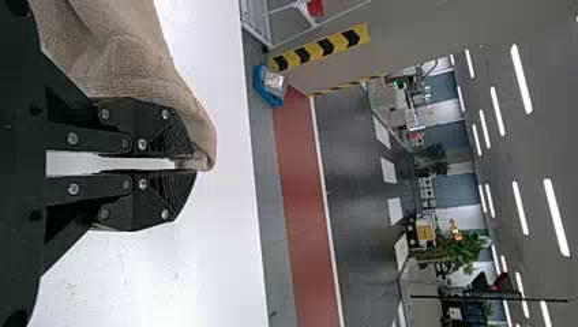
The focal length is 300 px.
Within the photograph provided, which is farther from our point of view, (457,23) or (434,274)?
(434,274)

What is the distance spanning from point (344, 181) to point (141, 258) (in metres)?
3.639

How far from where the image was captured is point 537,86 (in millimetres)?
4629

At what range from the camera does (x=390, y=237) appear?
5.837 metres

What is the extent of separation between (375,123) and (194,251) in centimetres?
686.7

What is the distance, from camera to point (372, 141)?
6.072m

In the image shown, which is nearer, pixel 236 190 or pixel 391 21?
pixel 236 190

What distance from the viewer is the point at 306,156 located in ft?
9.275

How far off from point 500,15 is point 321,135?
188.1 centimetres

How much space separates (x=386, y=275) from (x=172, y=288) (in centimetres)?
521.5

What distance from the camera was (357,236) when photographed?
3.912 meters

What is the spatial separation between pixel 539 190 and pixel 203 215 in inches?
274.18

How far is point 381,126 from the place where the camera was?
741.2 centimetres

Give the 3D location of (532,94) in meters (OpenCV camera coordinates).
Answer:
(4.000, -1.133, 4.910)

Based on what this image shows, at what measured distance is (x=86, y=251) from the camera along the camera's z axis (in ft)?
0.783

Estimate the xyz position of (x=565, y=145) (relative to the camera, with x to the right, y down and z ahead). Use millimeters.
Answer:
(3768, -238, 4073)

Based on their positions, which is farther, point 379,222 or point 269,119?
point 379,222

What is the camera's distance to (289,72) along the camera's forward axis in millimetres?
2456

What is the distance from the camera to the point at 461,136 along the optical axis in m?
12.930

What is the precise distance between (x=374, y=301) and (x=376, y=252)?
0.816 meters

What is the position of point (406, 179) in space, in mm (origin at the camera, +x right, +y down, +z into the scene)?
(3893, 581, 10141)

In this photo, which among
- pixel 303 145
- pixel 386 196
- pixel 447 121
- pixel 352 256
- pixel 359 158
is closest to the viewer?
pixel 303 145

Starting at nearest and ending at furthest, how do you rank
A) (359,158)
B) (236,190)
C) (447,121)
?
1. (236,190)
2. (359,158)
3. (447,121)
